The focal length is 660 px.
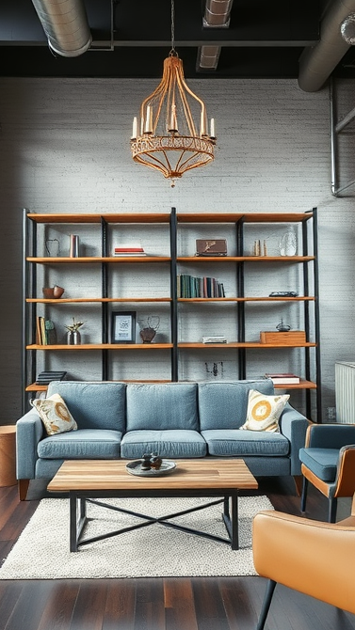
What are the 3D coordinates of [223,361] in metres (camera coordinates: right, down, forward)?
(0.49, 0.49, 7.02)

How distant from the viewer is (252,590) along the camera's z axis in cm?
340

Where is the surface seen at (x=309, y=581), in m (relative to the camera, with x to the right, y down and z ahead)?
(0.52, 1.06, 2.67)

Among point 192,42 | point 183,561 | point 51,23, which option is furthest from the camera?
point 192,42

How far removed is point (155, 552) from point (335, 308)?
3.94 metres

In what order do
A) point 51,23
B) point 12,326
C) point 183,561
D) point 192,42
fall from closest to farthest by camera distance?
point 183,561 < point 51,23 < point 192,42 < point 12,326

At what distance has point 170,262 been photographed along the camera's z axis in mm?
6729

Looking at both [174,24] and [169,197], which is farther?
[169,197]

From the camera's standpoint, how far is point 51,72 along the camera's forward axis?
6929mm

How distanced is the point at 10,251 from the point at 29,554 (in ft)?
12.6

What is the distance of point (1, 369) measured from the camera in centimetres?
695

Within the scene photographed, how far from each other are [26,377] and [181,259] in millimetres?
1939

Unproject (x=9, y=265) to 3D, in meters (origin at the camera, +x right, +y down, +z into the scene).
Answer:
(-1.79, -0.53, 6.98)

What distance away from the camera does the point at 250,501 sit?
490 cm

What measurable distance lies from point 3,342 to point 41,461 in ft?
7.61

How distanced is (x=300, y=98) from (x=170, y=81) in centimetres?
352

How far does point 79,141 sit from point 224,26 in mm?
2298

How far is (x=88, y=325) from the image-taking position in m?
6.98

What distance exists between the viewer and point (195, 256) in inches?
264

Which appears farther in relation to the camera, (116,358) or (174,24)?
(116,358)

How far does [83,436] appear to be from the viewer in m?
5.10

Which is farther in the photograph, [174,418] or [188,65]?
[188,65]

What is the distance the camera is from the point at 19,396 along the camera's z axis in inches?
274
